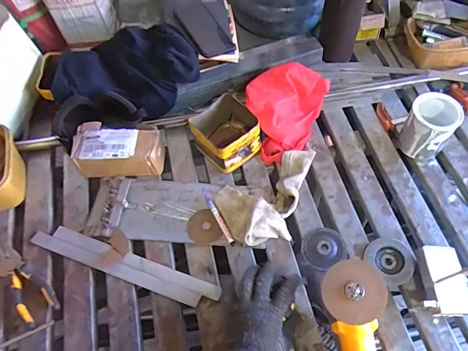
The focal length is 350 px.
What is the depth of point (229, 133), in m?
0.73
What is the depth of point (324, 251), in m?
0.69
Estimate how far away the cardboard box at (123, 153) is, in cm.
73.5
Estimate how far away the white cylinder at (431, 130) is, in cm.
77.3
